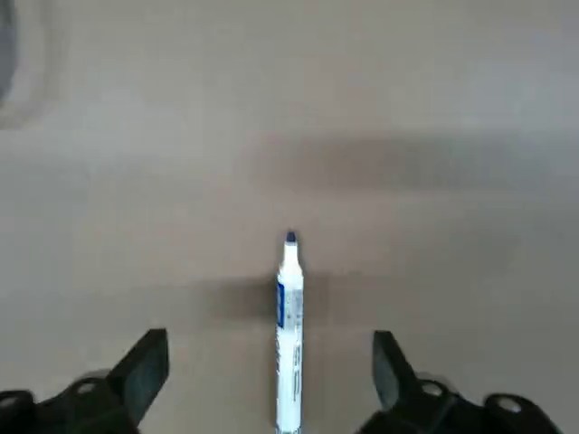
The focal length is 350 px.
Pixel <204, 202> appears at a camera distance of 21.0 centimetres.
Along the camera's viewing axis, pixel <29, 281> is 22.1 centimetres out.
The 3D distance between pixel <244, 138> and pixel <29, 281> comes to 16.5 centimetres.
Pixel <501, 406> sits 8.8 centimetres from the camera.
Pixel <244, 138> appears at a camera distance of 20.2 centimetres.
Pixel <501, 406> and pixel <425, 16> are 18.7 centimetres apart.
